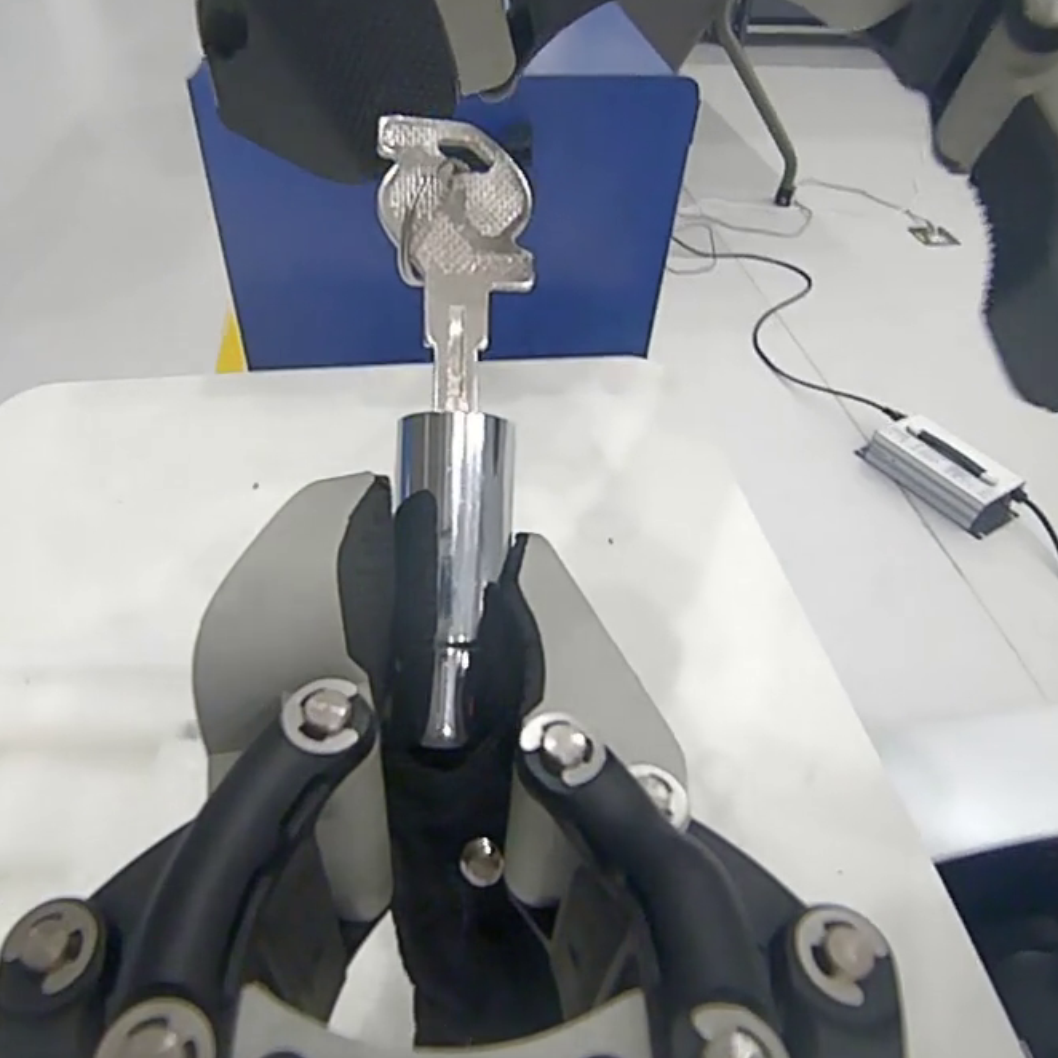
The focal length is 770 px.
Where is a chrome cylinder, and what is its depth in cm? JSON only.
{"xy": [449, 454], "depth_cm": 11.6}
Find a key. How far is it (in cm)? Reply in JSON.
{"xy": [456, 221], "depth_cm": 12.6}
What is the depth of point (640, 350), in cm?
76.7
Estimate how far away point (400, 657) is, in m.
0.107
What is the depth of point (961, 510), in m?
1.391
